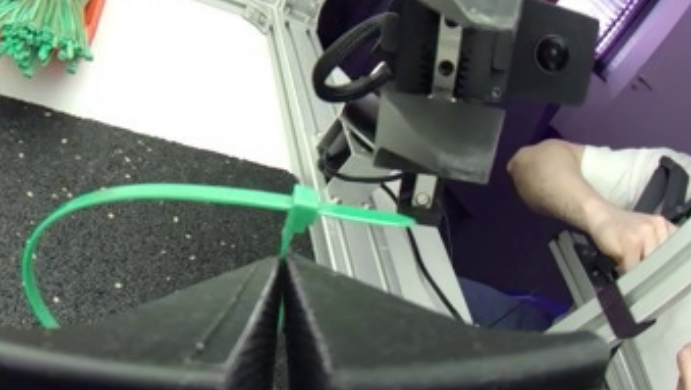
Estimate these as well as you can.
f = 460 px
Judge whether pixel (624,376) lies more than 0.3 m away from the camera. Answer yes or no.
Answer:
Yes
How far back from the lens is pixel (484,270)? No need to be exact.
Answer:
It's 1.6 m away.
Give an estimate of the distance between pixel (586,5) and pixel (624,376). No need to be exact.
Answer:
Just about 3.5 m.
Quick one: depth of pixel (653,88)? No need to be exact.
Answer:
Estimated at 3.0 m.
